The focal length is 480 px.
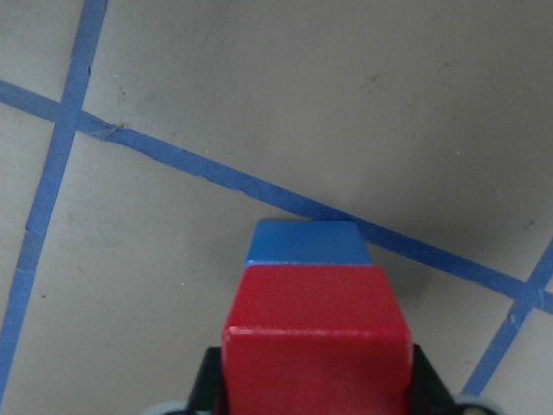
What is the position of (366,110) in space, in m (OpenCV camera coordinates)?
(0.040, -0.043, 0.216)

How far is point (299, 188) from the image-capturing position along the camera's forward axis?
0.747 ft

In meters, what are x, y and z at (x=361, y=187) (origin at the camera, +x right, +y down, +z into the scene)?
(0.040, -0.009, 0.226)

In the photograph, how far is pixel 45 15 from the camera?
210mm

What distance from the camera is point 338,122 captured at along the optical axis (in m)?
0.218

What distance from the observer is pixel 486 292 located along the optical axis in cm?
23.9

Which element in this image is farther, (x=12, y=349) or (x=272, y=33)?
(x=12, y=349)

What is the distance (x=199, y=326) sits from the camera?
251 millimetres

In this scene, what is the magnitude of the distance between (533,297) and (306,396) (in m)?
0.162

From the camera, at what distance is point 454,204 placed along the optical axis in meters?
0.227

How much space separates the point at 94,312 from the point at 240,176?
0.107m

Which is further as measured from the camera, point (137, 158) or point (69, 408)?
point (69, 408)

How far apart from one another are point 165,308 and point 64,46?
5.27 inches

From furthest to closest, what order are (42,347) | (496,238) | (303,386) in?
(42,347), (496,238), (303,386)

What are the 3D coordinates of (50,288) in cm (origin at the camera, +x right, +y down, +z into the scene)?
(-11.6, 4.2, 24.9)

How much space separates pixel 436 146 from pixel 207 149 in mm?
105

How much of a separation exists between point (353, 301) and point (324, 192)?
0.092 m

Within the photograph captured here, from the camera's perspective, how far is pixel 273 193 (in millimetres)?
229

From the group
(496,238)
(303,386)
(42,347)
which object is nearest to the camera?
(303,386)

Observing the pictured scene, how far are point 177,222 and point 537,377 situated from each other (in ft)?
0.661

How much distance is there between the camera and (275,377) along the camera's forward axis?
0.422 ft

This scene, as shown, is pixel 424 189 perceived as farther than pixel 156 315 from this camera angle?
No

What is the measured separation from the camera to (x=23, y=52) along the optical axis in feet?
0.704
